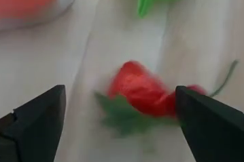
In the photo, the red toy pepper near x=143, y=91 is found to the right of the gripper.
